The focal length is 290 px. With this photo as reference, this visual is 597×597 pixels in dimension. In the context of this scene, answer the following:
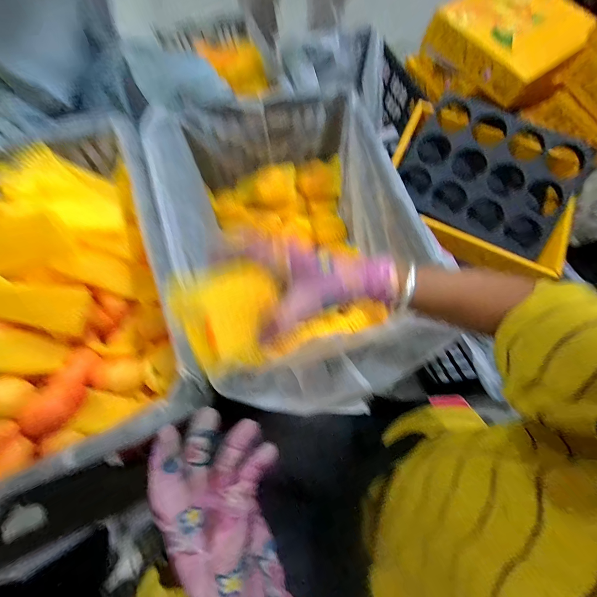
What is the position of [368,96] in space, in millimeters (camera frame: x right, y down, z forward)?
(244, -706, 1004)

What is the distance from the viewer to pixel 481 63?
0.760 m

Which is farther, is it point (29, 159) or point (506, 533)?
point (29, 159)

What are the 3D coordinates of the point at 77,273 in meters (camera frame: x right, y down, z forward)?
(-0.336, -0.038, 0.435)

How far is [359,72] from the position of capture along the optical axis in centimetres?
99.0

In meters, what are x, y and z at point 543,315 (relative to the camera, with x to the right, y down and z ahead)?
(0.201, 0.014, 0.235)

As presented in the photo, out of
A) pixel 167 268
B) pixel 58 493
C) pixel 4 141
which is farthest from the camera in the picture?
pixel 58 493

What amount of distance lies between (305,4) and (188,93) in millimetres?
663

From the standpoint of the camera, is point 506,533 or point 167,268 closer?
point 506,533

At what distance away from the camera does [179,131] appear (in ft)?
1.563

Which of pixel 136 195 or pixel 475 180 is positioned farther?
pixel 475 180

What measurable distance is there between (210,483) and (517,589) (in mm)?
210

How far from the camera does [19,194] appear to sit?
43.6cm

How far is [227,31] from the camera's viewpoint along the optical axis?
967 mm

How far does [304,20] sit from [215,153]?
770 millimetres

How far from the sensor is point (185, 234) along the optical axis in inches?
16.23

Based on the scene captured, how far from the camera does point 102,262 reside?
0.448 metres

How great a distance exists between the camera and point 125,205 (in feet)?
1.535

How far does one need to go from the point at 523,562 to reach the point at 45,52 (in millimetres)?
1009

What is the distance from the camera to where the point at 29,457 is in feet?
1.213

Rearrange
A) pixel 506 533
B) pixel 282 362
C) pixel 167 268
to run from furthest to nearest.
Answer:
pixel 167 268, pixel 282 362, pixel 506 533

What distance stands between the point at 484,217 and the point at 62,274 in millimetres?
828
